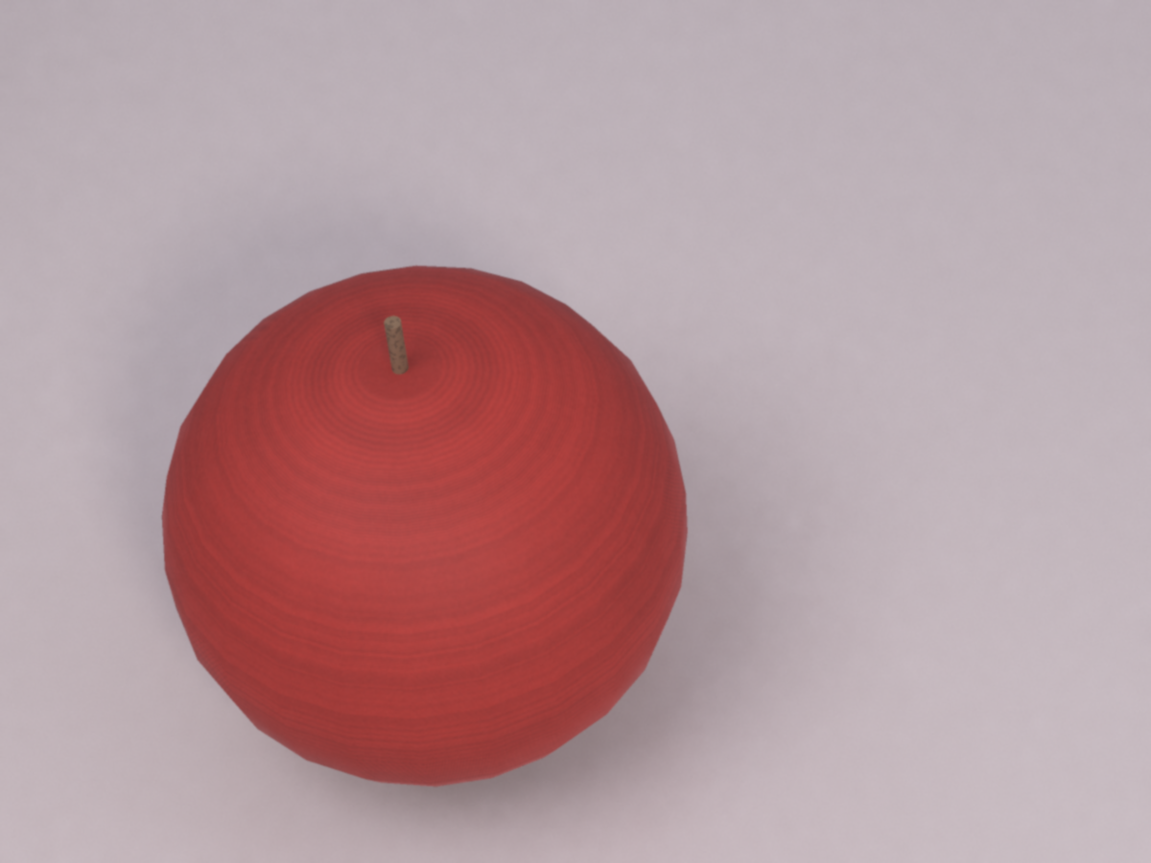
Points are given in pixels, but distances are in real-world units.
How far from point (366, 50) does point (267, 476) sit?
0.182 metres

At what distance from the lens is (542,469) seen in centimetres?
39.4

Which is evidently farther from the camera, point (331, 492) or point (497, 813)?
point (497, 813)

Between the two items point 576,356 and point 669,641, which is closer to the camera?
point 576,356

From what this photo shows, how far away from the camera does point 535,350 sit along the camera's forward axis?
405 millimetres

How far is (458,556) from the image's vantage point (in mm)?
388

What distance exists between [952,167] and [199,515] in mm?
189

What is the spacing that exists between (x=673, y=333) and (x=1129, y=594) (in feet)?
0.325

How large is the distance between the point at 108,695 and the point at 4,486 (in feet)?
0.172

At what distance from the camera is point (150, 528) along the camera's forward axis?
1.575 ft

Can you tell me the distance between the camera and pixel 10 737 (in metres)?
0.454

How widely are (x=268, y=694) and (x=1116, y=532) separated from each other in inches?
6.12

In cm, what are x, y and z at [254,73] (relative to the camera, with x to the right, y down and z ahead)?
(-6.6, -7.4, 55.4)

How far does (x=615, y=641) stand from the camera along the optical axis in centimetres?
40.5

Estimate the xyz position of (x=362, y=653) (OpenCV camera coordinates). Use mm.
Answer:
(-31, 32, 392)

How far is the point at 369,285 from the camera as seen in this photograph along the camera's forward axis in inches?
16.40

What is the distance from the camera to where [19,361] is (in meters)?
0.507

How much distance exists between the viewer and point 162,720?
454 mm

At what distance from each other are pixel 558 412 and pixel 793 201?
137mm

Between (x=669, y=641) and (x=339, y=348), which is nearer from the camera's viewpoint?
(x=339, y=348)

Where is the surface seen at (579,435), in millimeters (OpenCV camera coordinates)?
(1, 1, 399)
